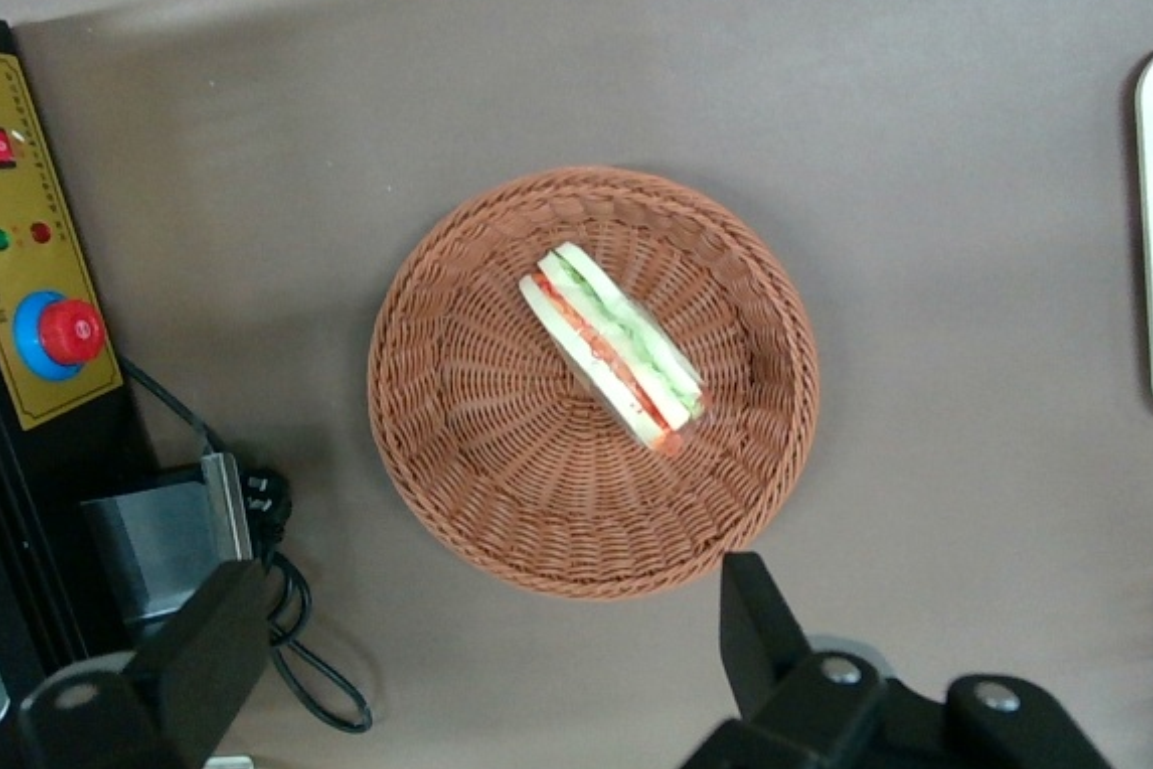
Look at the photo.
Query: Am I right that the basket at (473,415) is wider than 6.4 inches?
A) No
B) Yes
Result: B
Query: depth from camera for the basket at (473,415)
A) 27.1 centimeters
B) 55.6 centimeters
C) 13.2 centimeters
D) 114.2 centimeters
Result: B
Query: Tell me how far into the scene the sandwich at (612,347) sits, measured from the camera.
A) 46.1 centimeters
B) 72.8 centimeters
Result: A
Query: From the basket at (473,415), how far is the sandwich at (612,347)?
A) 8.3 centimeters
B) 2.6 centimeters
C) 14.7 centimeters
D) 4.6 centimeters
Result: C
